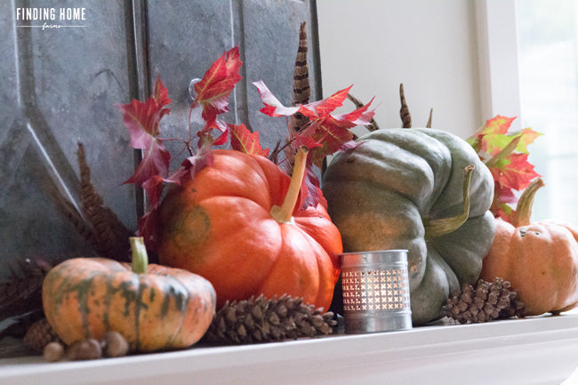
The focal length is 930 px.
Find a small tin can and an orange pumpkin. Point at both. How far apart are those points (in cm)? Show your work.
Small tin can: pixel (375, 291), depth: about 108.6 cm
Orange pumpkin: pixel (250, 231), depth: about 103.8 cm
Offset across the image: about 16.1 cm
Depth offset = 108.6 - 103.8 = 4.8 cm
Straight-line distance = sqrt(offset across the image^2 + depth offset^2) = sqrt(16.1^2 + 4.8^2) = 16.8 cm
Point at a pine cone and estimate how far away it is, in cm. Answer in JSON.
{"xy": [268, 321], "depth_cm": 98.7}
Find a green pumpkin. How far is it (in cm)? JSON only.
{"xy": [414, 208], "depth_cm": 118.2}
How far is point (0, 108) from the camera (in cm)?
107.6
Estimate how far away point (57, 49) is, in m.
1.121
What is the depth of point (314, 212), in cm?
114.0
